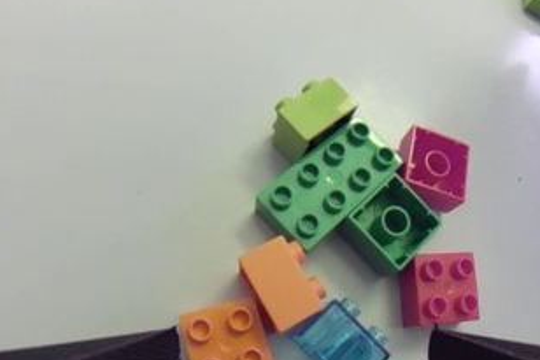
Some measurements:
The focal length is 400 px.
[request] If the orange brick @ (220, 329) is nudged a bit to the right in the camera view, does the horizontal gap between it and the wider green brick @ (337, 176) shrink?
[reply] yes
[request] To tow the wider green brick @ (337, 176) over to the orange brick @ (220, 329), which way should the robot drag it, right or left?
[reply] left
